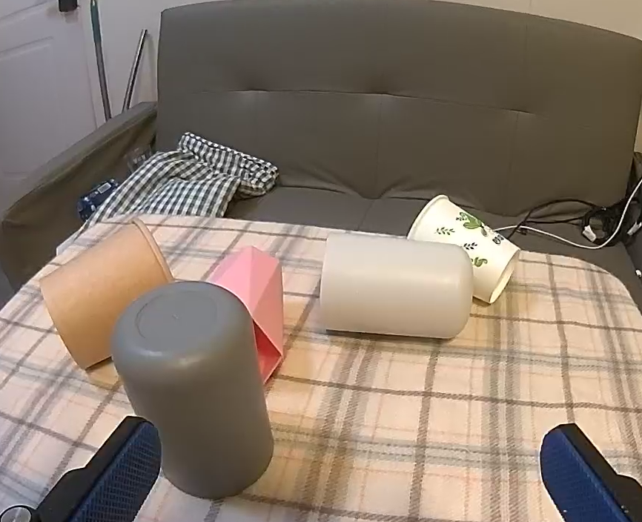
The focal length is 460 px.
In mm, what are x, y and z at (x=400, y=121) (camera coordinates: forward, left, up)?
(950, -169, 304)

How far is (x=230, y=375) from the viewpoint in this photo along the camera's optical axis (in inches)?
7.50

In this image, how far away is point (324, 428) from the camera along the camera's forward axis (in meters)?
0.264

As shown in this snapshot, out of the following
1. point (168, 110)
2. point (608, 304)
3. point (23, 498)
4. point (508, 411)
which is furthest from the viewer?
point (168, 110)

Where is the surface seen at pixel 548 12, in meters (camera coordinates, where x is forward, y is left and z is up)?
(0.838, -0.505, 0.580)

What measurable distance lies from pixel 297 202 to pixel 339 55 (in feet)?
1.119

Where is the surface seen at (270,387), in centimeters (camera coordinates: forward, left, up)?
(29.5, 3.4, -8.3)

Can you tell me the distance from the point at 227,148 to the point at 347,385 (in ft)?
2.888

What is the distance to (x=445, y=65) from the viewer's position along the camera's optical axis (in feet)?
2.874

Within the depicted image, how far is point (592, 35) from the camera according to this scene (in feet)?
2.469

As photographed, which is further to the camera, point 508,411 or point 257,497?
point 508,411

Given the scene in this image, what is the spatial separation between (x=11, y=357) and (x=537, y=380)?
0.412 m

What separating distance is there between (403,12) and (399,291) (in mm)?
792

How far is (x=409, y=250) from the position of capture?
309mm

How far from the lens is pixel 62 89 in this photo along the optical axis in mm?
1299

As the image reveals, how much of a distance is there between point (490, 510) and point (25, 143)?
1870mm

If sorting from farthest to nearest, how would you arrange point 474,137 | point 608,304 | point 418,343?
1. point 474,137
2. point 608,304
3. point 418,343

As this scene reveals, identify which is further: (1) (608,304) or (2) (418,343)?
(1) (608,304)

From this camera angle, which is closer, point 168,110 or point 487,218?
point 487,218

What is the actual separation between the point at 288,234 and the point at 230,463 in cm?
28.7

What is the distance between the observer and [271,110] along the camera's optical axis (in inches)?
40.05

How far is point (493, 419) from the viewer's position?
0.264 metres

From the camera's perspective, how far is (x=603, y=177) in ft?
2.813
